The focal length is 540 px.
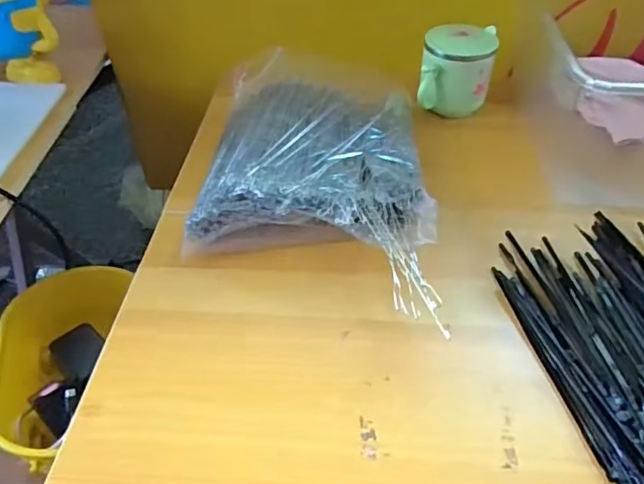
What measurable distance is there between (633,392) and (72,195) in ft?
4.25

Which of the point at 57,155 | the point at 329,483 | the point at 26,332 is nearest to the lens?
the point at 329,483

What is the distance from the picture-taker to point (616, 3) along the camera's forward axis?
625 millimetres

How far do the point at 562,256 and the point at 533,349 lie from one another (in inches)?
3.93

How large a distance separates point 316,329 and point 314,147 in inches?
6.83

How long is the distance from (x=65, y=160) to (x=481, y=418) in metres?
1.28

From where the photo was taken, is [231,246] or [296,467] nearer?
[296,467]

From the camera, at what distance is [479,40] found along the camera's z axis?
0.59m

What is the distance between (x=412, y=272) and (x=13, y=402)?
1.500ft

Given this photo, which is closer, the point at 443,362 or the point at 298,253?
the point at 443,362

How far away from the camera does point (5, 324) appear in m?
0.60

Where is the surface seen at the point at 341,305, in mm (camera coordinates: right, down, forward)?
(16, 52, 439)

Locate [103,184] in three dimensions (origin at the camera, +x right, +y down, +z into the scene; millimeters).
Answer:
(-571, -151, 1410)

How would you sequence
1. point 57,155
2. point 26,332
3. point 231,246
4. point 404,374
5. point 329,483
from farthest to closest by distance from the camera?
point 57,155 > point 26,332 > point 231,246 > point 404,374 > point 329,483

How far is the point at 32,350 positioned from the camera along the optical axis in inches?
25.18

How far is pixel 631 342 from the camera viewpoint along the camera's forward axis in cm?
38.8

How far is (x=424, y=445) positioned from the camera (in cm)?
35.4

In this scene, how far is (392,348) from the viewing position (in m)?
0.41

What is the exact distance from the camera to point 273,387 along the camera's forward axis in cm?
38.8

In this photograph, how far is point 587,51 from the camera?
669 millimetres

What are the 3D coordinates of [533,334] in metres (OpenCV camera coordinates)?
(0.161, 0.071, 0.411)

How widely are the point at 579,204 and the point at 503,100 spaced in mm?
179

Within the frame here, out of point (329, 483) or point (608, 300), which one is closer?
point (329, 483)
